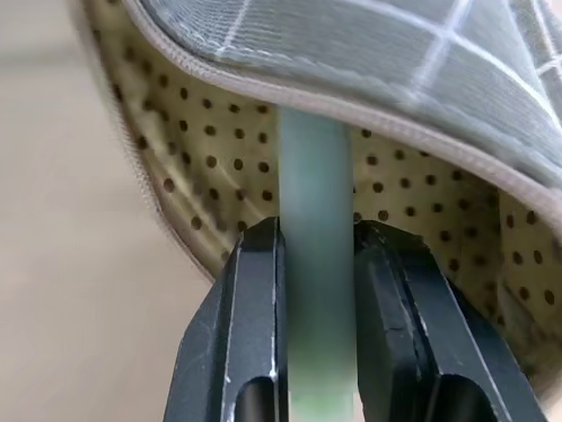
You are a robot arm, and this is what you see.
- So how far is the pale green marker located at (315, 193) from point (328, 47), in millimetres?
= 27
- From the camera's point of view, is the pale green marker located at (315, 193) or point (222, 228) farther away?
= point (222, 228)
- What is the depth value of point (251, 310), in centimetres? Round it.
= 6
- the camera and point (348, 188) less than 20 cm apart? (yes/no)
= yes
